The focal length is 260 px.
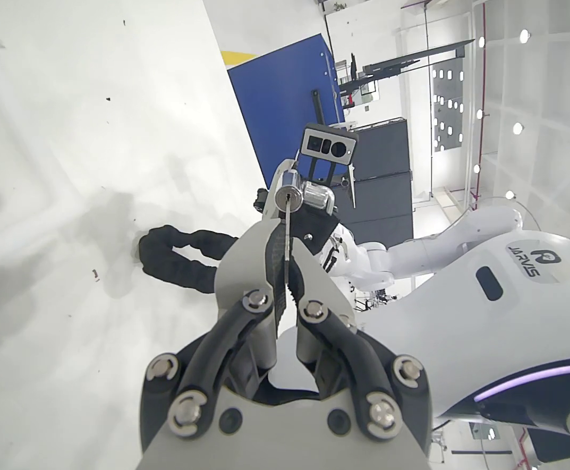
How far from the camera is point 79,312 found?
22.0cm

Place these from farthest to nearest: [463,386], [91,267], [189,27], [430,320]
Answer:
[189,27]
[430,320]
[463,386]
[91,267]

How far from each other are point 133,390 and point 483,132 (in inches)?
299.82

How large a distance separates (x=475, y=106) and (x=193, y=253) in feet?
24.114

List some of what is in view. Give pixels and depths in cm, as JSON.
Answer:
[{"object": "lock", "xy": [310, 195], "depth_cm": 20.0}, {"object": "worktop", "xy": [68, 91], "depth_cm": 24.1}]

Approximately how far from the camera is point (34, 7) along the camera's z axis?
211mm

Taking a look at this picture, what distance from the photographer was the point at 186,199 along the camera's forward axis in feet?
1.266

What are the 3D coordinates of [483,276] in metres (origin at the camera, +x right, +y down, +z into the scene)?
(0.303, 0.063, 0.371)

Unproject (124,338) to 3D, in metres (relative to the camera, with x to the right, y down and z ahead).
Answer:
(-0.166, 0.106, 0.255)

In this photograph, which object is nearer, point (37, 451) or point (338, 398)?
point (338, 398)

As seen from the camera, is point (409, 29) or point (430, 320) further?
point (409, 29)

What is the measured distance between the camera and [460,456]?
4581mm

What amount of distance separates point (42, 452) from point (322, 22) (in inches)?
298.47

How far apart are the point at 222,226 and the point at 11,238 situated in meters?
0.322

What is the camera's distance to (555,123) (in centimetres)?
378.7

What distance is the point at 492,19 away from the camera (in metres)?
4.614

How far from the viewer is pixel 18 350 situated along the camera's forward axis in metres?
0.172

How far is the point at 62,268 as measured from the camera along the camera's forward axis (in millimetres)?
213
